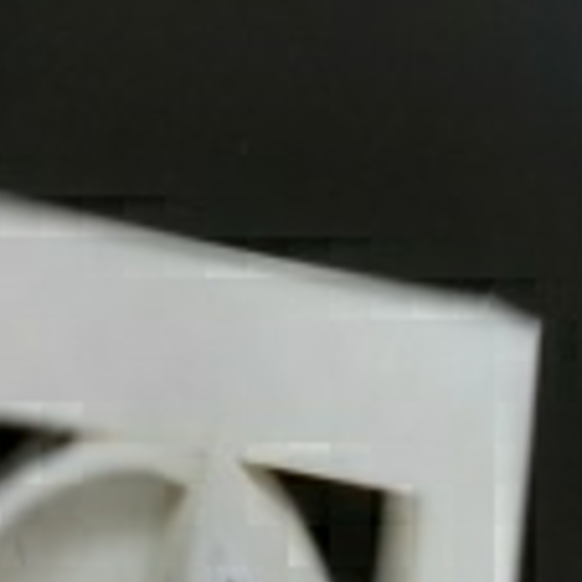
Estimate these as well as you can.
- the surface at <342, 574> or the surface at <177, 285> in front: surface at <177, 285>
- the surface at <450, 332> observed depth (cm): 15.6
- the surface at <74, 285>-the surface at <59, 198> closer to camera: surface at <74, 285>
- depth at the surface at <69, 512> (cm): 16.8
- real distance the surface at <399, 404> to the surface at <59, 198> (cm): 7.5
